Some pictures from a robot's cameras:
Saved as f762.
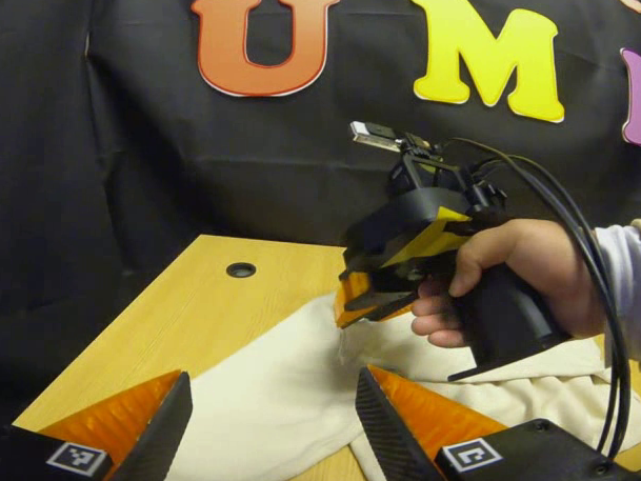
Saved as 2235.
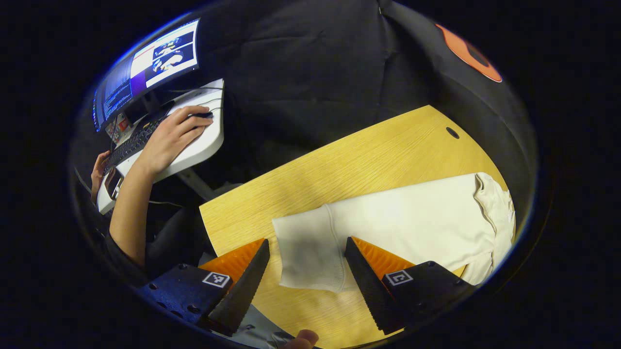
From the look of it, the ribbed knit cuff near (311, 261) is 14.0 cm from the camera.
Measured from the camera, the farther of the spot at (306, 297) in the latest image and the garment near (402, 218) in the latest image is the garment near (402, 218) in the latest image.
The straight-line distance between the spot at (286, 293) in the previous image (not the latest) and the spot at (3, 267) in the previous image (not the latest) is 64.3 cm.
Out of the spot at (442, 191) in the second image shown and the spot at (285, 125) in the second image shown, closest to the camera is the spot at (442, 191) in the second image shown.
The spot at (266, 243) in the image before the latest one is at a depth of 70.9 cm.
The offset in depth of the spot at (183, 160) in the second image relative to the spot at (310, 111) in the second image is -46.6 cm.
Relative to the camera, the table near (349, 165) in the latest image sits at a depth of 21.2 cm.
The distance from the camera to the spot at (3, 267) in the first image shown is 49.7 cm.
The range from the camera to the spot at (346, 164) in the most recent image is 21.2 cm.
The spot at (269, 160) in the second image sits 101.0 cm from the camera.
